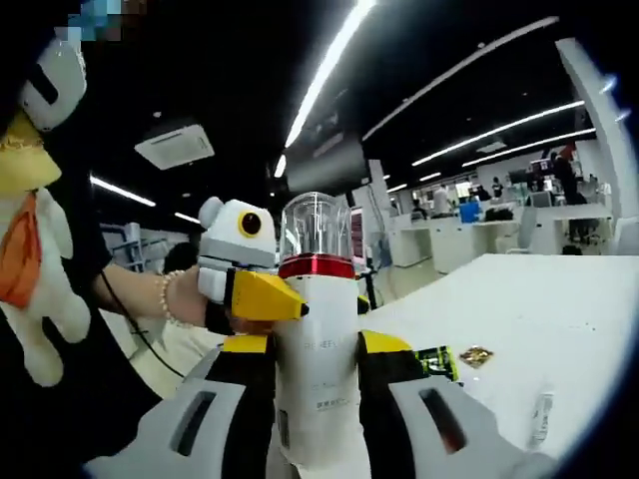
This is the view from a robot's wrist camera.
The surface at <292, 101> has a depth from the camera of 7.6 feet.
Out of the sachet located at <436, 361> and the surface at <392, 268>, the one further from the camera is the surface at <392, 268>.
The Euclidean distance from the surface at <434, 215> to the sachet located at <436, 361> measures 16.2 feet.
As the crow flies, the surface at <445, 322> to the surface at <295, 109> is 9.6 feet.
